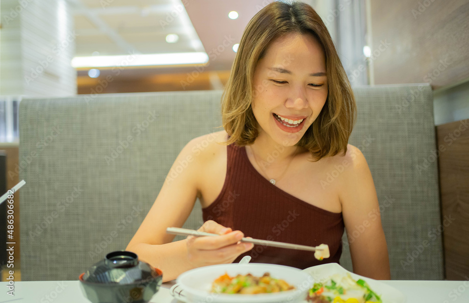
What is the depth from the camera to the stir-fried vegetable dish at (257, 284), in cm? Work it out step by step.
Opposite edges: (211, 288), (294, 287)
Actual size across the line of sight ~ 14.0 cm
Apparent size = sqrt((294 - 211)**2 + (288 - 287)**2) = 83 px
Focal length ~ 340 px
Distance = focal length * actual size / apparent size = 340 * 14.0 / 83 = 57.3 cm
